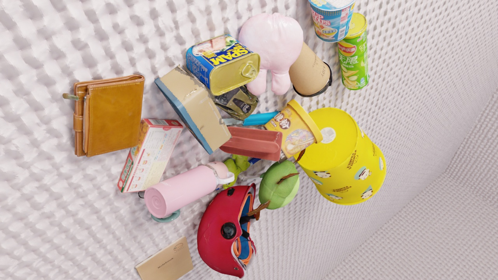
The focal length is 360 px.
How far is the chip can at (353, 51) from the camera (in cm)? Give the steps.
Edges: (353, 12), (356, 90)
Real size across the view ≈ 19.0 cm
Size in the image = √((356 − 353)² + (90 − 12)²) = 78 px
Distance from the camera = focal length × real size ÷ size in the image = 360 × 19.0 ÷ 78 = 87.7 cm
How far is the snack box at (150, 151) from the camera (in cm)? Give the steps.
Edges: (164, 119), (135, 191)
Real size across the view ≈ 14.7 cm
Size in the image = √((164 − 135)² + (191 − 119)²) = 78 px
Distance from the camera = focal length × real size ÷ size in the image = 360 × 14.7 ÷ 78 = 67.8 cm
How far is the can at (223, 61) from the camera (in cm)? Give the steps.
Edges: (197, 78), (257, 53)
Real size across the view ≈ 11.0 cm
Size in the image = √((257 − 197)² + (78 − 53)²) = 65 px
Distance from the camera = focal length × real size ÷ size in the image = 360 × 11.0 ÷ 65 = 60.9 cm
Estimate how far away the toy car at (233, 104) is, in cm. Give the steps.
Edges: (212, 99), (258, 100)
Real size across the view ≈ 9.1 cm
Size in the image = √((258 − 212)² + (100 − 99)²) = 46 px
Distance from the camera = focal length × real size ÷ size in the image = 360 × 9.1 ÷ 46 = 71.2 cm
